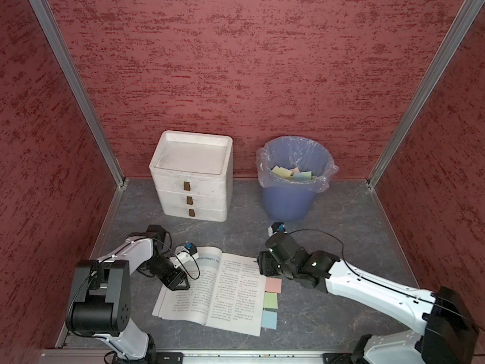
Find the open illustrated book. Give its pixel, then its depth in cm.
(226, 292), 88.5 cm
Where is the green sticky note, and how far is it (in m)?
(270, 301), 0.878 m
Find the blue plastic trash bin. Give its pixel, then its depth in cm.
(291, 182), 84.6 cm
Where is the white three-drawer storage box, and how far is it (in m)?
(193, 179), 0.911 m
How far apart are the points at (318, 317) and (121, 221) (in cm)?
82.6
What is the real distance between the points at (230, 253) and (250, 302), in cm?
19.6
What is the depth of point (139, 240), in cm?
64.8
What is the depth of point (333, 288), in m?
0.547
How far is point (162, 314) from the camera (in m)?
0.847
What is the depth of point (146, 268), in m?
0.736
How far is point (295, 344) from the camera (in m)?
0.799
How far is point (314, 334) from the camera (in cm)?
81.5
